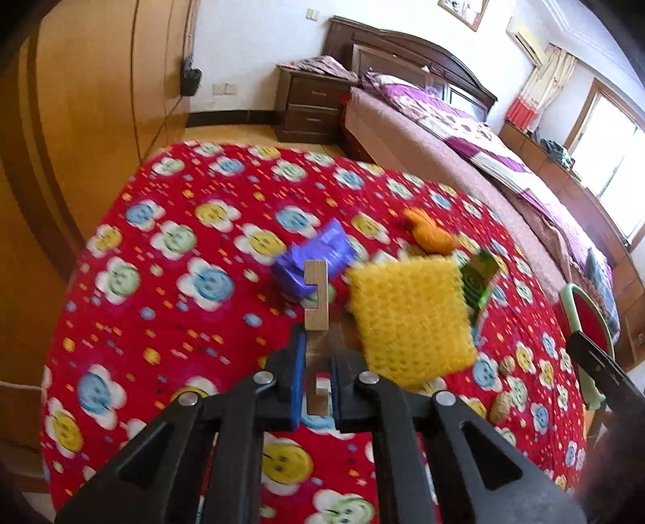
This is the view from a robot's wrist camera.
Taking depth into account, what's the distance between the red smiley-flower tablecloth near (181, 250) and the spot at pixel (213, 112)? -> 178.9 centimetres.
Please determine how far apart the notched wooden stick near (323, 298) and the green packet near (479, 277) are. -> 12.4 centimetres.
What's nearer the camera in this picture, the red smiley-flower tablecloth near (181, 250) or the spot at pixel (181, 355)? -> The spot at pixel (181, 355).
